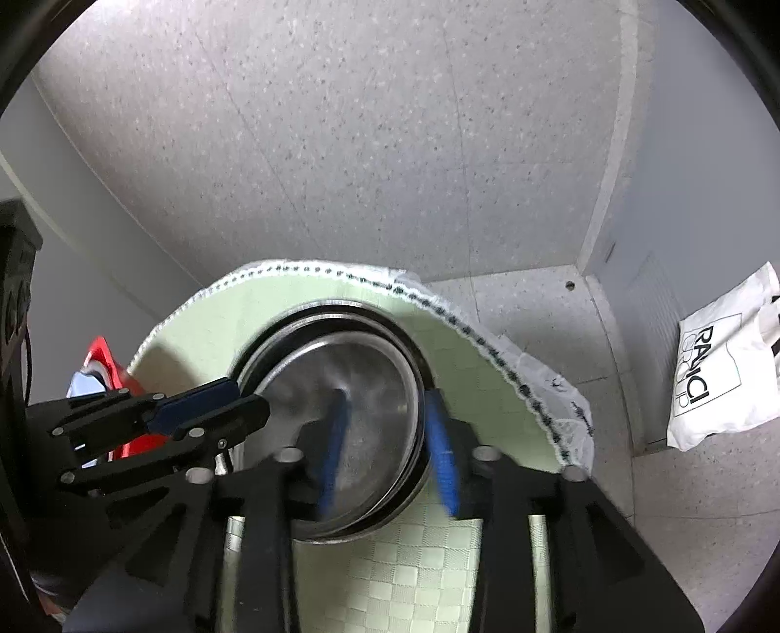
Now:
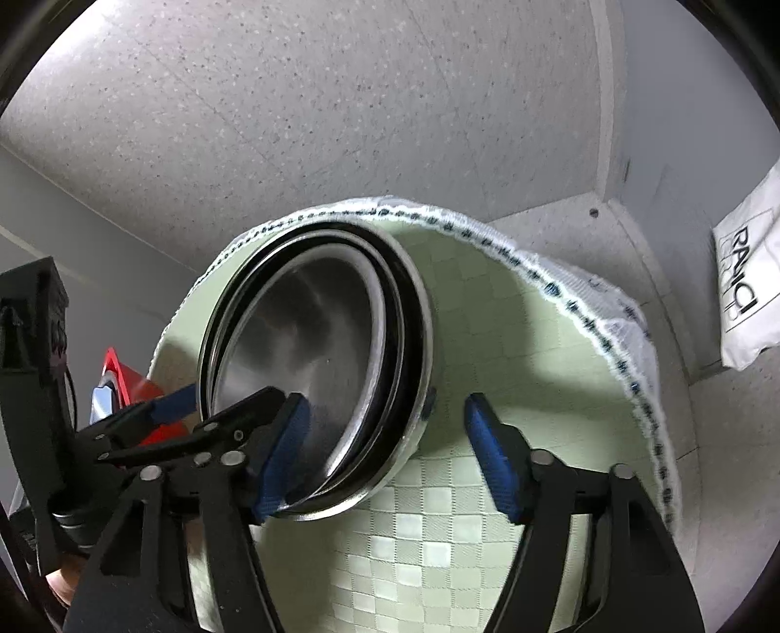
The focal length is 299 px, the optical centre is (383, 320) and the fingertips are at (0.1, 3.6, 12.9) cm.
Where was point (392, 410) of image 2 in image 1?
[408, 477]
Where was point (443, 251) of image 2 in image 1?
[445, 340]
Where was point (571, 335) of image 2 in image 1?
[532, 427]
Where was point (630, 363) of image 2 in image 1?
[571, 453]
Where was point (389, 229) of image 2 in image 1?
[402, 309]
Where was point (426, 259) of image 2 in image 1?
[429, 344]
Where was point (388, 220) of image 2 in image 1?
[402, 300]
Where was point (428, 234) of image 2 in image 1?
[434, 323]
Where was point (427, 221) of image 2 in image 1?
[436, 310]
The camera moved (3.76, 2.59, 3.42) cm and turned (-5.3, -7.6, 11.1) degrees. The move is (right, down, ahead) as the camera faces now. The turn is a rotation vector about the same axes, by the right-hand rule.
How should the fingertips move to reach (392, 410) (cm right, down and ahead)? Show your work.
In image 1: (408, 477)
Lens distortion: large, but it has little effect on this depth
With the camera's turn undone = (408, 477) rotated by (5.3, 7.6, -11.1) degrees = (473, 436)
Parallax in x = 473 − 392 = 81 px
Pixels from centre = 473 − 383 = 90 px
Depth = (focal length × move right − pixels from centre × move ahead) ÷ parallax = (299 × 3.76 − 90 × 3.42) ÷ 81 = (1124.24 − 307.8) ÷ 81 = 816.44 ÷ 81 = 10.1 cm
Right of the camera = (x − centre x) × depth ÷ focal length = (392 − 383) × 10.1 ÷ 299 = 0.3 cm
Down from the camera = (y − centre y) × depth ÷ focal length = (410 − 320) × 10.1 ÷ 299 = 3.0 cm
Offset = (right, down, depth) − fingertips = (0.3, 3.0, 10.1) − (0.1, 3.6, 12.9) = (0.2, -0.6, -2.8) cm
Between the fingers? maybe
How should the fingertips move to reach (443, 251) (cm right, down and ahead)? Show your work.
In image 1: (445, 340)
Lens distortion: small
With the camera's turn undone = (445, 340) rotated by (5.3, 7.6, -11.1) degrees = (488, 296)
Parallax in x = 488 − 443 = 45 px
Pixels from centre = 488 − 383 = 105 px
Depth = (focal length × move right − pixels from centre × move ahead) ÷ parallax = (299 × 3.76 − 105 × 3.42) ÷ 45 = (1124.24 − 359.1) ÷ 45 = 765.14 ÷ 45 = 17.0 cm
Right of the camera = (x − centre x) × depth ÷ focal length = (443 − 383) × 17.0 ÷ 299 = 3.4 cm
Down from the camera = (y − centre y) × depth ÷ focal length = (251 − 320) × 17.0 ÷ 299 = -3.9 cm
Offset = (right, down, depth) − fingertips = (3.4, -3.9, 17.0) − (0.1, 3.6, 12.9) = (3.3, -7.5, 4.1) cm
Between the fingers? no
